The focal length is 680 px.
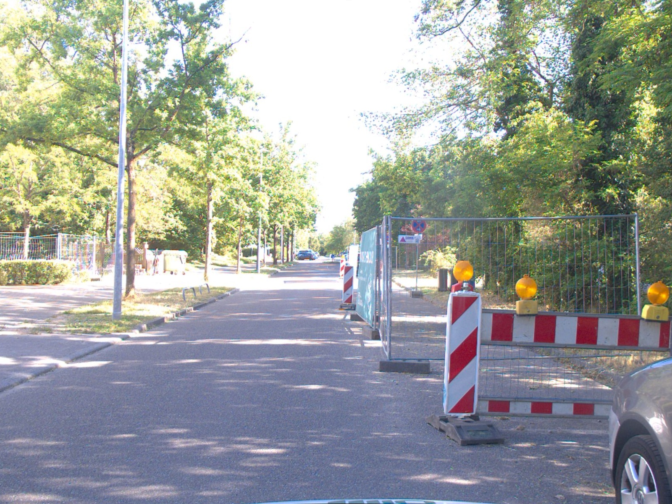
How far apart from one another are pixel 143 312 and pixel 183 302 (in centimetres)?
360

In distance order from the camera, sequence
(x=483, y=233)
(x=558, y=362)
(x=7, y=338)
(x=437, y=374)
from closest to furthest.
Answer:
1. (x=437, y=374)
2. (x=558, y=362)
3. (x=7, y=338)
4. (x=483, y=233)

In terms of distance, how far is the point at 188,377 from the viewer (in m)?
8.70

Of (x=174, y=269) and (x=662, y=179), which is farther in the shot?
(x=174, y=269)

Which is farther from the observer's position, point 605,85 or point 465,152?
point 465,152

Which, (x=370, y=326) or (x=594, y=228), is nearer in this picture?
(x=370, y=326)

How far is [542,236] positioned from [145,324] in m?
8.86

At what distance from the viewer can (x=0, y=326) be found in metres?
13.4

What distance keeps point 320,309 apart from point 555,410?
41.6 feet

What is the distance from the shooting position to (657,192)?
430 inches

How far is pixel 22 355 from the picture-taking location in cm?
1021

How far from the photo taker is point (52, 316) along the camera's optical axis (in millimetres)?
15461

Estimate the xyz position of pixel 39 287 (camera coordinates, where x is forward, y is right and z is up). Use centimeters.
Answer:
(2508, -1089, -123)

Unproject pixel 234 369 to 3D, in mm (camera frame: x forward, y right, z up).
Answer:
(9209, -1369, -1514)

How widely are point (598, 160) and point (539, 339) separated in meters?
9.30

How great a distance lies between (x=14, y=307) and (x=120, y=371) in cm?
970

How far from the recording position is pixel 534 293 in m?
18.7

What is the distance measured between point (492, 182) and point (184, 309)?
8.77 meters

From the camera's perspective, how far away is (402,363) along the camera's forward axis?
9.03 metres

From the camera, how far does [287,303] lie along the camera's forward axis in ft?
69.2

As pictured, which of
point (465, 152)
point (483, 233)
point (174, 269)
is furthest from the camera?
point (174, 269)

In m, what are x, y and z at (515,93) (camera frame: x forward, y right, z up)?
(19.12, 5.10, 4.27)

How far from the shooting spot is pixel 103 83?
16.8 metres
